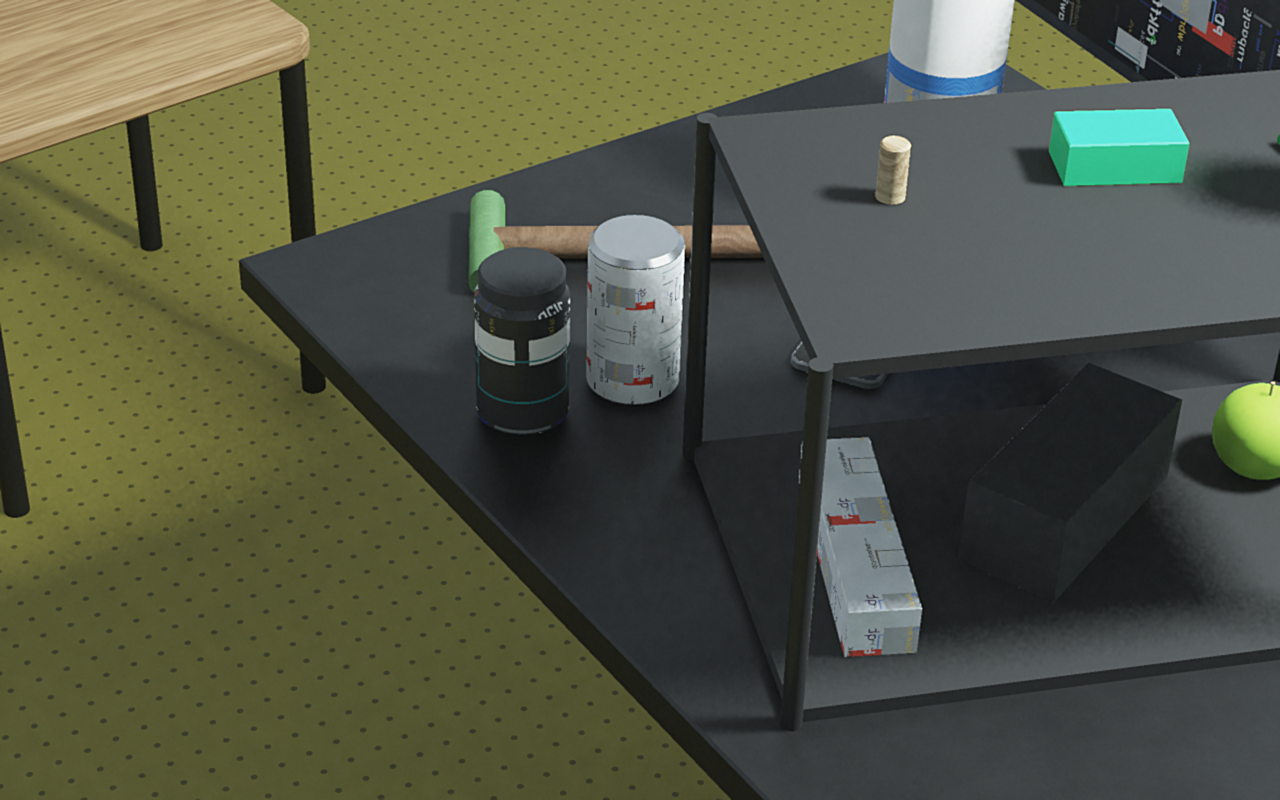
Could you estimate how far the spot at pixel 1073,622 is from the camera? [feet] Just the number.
5.0
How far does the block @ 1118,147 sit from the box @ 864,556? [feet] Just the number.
1.0
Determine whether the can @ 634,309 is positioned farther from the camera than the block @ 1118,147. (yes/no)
yes
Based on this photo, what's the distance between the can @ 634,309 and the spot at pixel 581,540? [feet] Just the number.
0.6
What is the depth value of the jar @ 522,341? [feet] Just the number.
5.3
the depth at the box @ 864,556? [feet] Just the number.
4.9
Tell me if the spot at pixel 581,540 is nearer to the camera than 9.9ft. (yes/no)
yes
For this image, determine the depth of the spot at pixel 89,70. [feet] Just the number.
8.1
